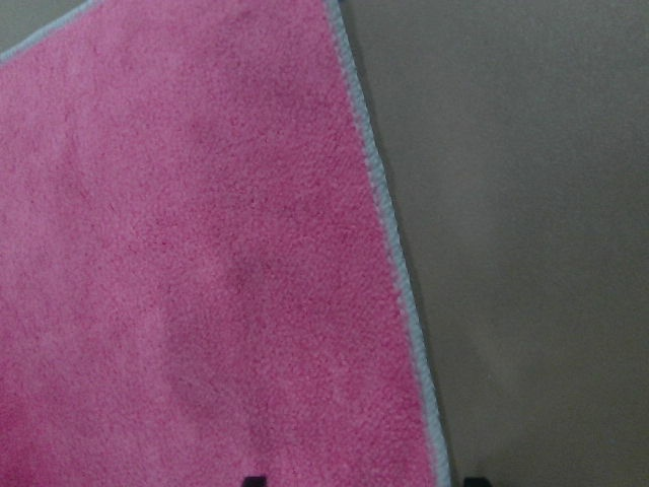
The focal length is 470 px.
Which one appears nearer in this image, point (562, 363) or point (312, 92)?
point (562, 363)

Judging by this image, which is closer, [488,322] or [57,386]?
[488,322]

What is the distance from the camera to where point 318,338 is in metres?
0.167

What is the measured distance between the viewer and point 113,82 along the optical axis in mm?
207

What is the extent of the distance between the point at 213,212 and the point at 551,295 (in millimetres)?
124

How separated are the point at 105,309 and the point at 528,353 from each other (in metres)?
0.172

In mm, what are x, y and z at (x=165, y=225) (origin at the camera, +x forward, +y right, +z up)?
(195, -66, 7)

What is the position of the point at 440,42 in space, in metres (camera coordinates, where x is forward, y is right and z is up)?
(0.154, 0.038, 0.066)

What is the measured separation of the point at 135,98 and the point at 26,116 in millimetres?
70

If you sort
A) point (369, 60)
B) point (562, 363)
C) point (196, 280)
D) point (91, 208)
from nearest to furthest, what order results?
point (562, 363), point (369, 60), point (196, 280), point (91, 208)

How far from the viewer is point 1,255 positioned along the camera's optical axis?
0.236 meters

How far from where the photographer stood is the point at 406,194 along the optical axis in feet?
0.518

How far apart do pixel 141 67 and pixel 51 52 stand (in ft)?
0.195

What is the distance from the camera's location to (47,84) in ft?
0.736

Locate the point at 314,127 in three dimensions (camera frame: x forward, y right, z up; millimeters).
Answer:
(169, -4, 41)

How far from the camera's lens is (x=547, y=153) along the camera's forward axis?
14.2 centimetres

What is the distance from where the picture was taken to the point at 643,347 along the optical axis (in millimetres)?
132

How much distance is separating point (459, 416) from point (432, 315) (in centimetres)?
3.3

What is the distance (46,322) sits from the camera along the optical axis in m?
0.222

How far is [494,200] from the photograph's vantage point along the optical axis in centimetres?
14.7

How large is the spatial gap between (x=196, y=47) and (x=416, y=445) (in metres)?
0.171

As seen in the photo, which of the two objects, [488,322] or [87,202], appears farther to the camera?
[87,202]

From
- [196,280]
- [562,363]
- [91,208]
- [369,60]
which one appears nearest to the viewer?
[562,363]
